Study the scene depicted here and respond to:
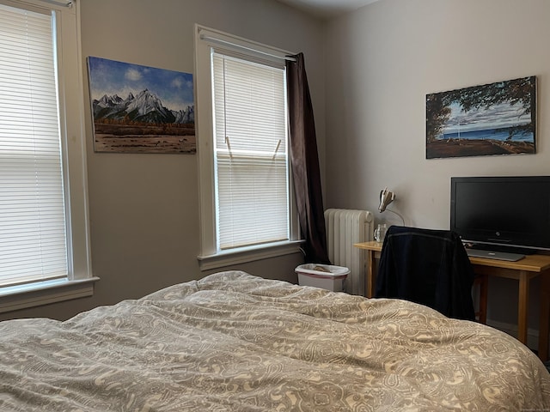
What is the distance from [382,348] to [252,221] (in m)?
2.24

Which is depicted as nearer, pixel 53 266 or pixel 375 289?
pixel 53 266

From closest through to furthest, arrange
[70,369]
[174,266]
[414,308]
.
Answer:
[70,369], [414,308], [174,266]

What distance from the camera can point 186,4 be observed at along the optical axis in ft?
9.37

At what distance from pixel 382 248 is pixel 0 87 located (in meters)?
2.44

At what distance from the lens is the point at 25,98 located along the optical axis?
223cm

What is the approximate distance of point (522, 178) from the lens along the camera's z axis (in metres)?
2.65

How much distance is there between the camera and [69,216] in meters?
2.37

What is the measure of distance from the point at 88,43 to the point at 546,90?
2.89 meters

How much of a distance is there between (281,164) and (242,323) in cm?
230

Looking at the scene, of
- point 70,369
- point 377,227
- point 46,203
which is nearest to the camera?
point 70,369

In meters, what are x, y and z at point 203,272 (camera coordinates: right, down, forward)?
(-0.53, 0.49, 3.03)

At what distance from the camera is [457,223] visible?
2.99 m

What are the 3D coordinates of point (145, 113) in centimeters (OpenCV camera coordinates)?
(-83, -59, 263)

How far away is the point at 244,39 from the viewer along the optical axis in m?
3.21

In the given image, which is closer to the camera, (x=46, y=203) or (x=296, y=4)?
(x=46, y=203)

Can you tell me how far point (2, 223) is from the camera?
2178mm

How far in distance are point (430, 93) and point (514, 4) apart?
77cm

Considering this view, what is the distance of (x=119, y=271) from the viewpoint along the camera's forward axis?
258cm

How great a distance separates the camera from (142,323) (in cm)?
150

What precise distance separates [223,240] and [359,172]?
1.43 meters

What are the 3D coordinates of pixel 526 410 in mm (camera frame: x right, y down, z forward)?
(631, 515, 1032)
